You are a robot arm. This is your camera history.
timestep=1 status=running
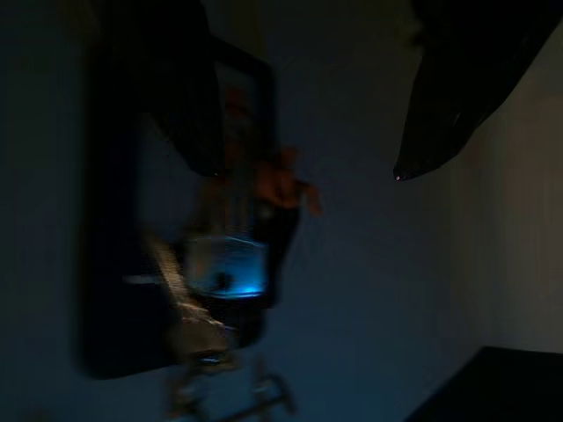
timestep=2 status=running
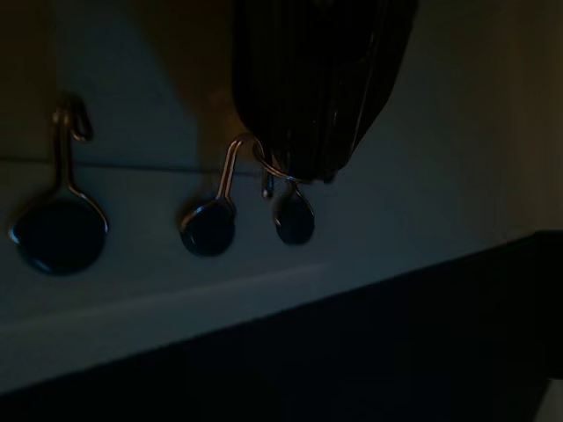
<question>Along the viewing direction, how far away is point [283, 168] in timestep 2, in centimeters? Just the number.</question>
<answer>9.2</answer>
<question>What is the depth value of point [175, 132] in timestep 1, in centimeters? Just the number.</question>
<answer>8.3</answer>
